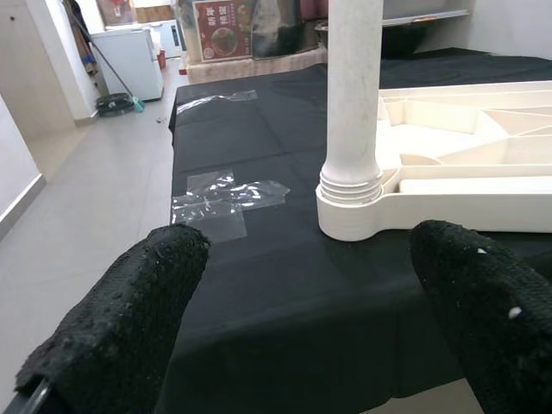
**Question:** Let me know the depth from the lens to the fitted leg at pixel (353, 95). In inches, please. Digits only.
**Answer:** 10.2

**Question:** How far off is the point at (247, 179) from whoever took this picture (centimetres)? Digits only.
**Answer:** 42.2

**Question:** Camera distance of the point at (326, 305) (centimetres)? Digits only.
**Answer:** 24.0

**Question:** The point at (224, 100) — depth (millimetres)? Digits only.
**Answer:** 759

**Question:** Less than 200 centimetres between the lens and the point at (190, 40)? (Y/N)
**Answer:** Y

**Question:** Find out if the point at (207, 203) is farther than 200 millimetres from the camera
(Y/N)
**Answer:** Y

